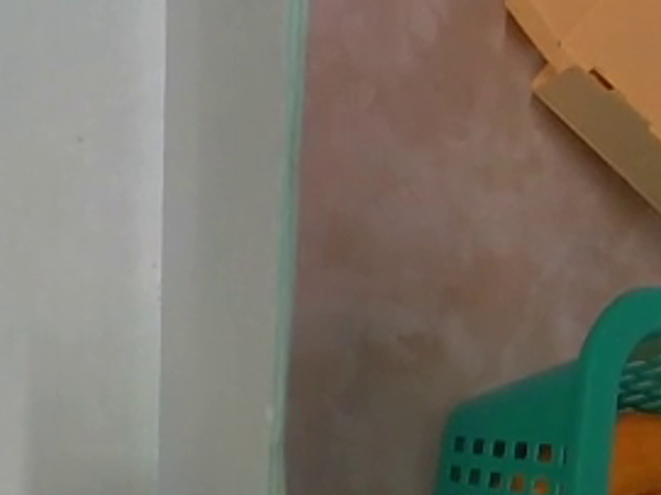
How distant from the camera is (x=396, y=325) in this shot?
381mm

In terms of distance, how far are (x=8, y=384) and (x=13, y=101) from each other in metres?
0.040

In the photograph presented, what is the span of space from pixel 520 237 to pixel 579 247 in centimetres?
3.3

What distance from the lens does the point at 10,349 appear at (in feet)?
0.426

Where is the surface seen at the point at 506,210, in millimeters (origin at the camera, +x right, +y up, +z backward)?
(71, 16, -417)

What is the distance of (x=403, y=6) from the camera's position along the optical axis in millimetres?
398

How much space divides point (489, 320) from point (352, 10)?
0.136m

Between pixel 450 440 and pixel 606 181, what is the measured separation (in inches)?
5.80

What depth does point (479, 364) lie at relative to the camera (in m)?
0.400

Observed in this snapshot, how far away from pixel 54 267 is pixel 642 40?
395 mm

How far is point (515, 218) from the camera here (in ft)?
1.374

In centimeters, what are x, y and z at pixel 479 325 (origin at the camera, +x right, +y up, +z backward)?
(5.8, -3.1, -40.2)

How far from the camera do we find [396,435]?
1.232 ft

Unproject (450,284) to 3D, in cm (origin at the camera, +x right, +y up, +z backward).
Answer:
(4.6, -1.4, -39.7)

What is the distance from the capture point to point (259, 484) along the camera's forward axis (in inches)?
2.62

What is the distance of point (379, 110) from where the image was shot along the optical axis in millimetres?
386

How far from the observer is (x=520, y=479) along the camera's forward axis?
1.074 feet
